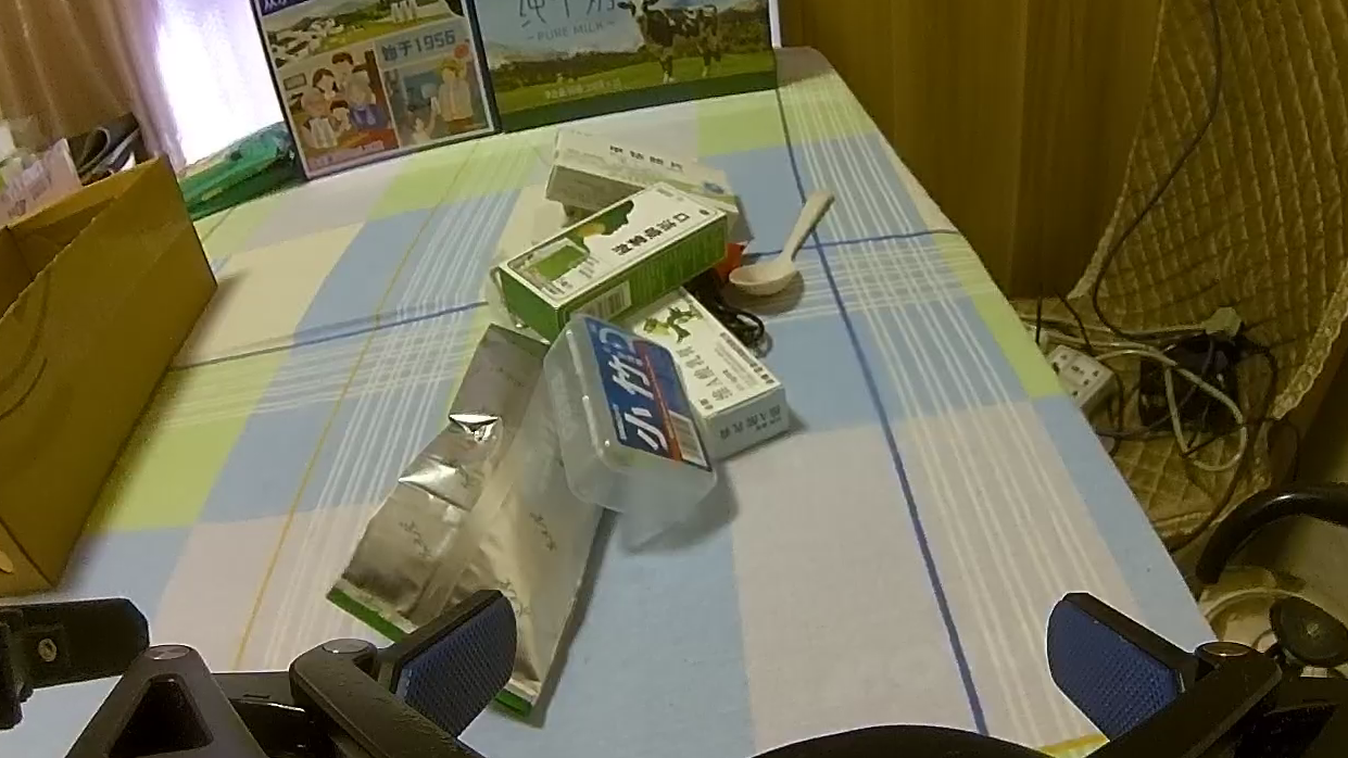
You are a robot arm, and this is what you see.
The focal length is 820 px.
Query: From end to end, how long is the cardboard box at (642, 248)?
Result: approximately 12.8 cm
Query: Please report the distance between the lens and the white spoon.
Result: approximately 47.0 cm
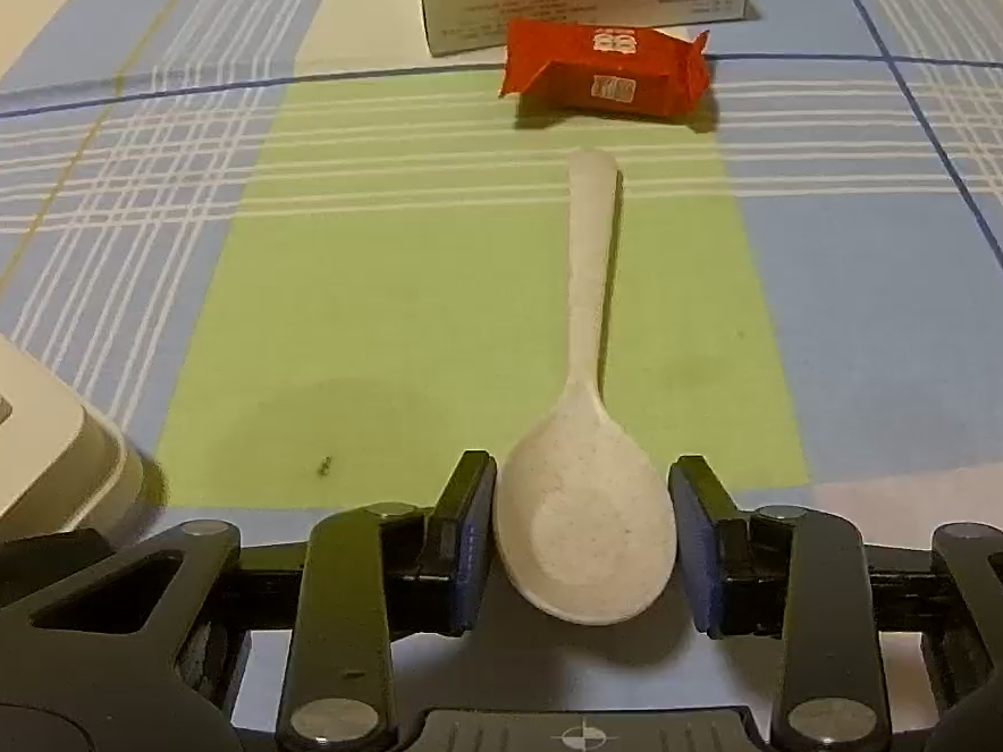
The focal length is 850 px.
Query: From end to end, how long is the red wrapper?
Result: approximately 6.6 cm
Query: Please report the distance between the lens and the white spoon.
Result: approximately 14.4 cm
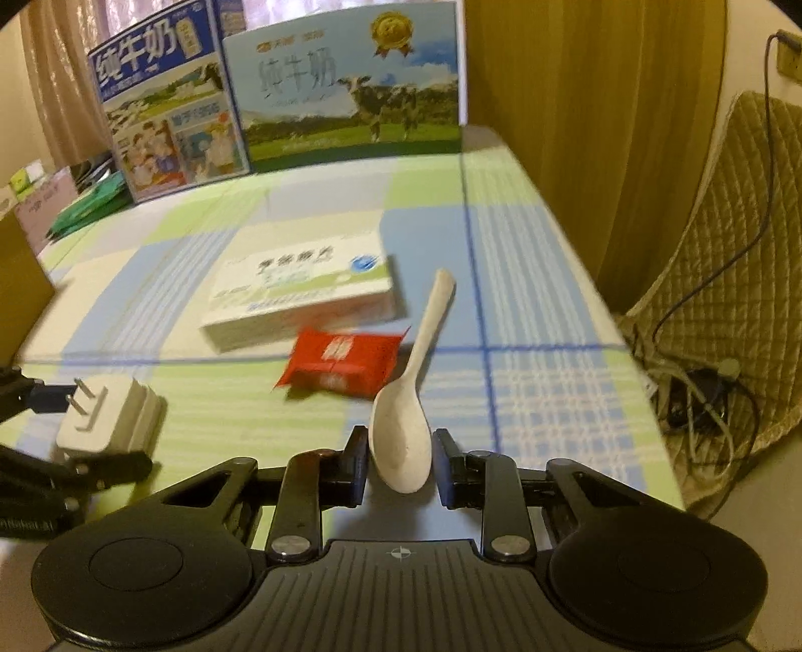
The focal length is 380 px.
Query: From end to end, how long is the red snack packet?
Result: approximately 5.6 cm
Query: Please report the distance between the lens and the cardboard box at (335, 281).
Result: approximately 22.4 cm
